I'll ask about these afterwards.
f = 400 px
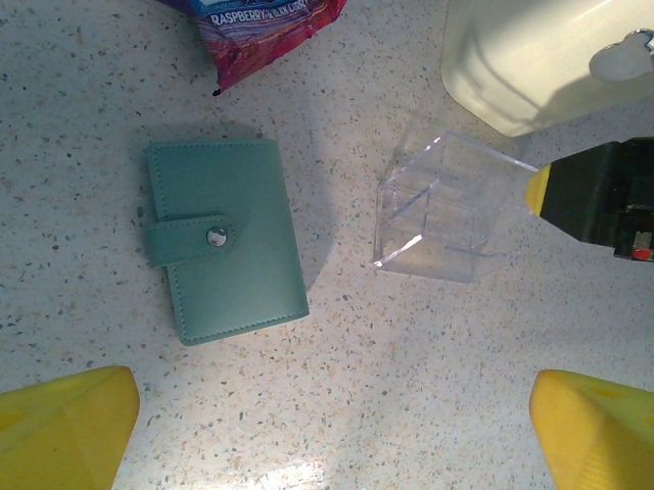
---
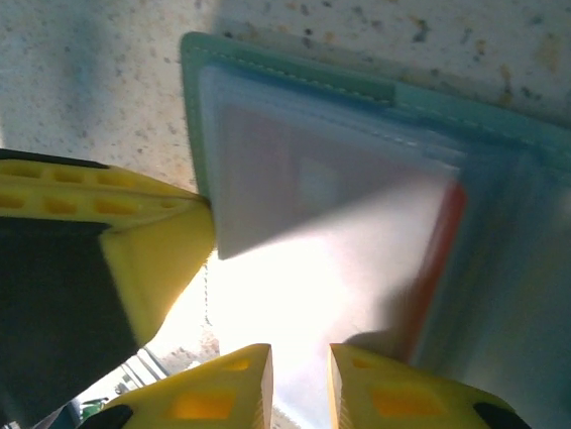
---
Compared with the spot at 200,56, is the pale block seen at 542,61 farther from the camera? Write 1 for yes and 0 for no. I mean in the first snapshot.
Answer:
1
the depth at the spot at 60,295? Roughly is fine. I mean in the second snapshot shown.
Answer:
I'd say 0.09 m.
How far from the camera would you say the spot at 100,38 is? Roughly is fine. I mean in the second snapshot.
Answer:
It's 0.14 m away.
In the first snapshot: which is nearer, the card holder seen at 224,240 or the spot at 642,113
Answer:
I'd say the card holder seen at 224,240.
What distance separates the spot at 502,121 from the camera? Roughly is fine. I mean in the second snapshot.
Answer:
0.06 m, roughly.
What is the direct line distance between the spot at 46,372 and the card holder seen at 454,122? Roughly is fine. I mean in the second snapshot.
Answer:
~0.10 m
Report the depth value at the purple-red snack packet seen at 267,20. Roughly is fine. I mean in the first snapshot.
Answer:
I'd estimate 0.21 m.
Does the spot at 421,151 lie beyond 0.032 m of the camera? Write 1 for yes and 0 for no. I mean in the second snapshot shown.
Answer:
1
